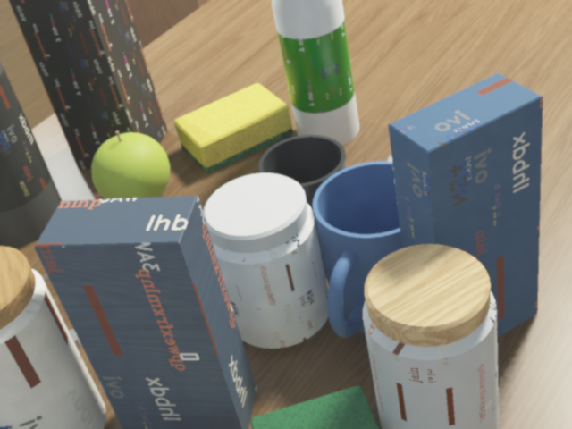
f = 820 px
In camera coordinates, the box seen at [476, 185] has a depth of 47 cm.
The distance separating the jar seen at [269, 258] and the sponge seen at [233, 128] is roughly 26 cm.
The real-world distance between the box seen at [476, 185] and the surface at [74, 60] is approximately 41 cm.
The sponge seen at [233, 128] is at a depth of 76 cm.
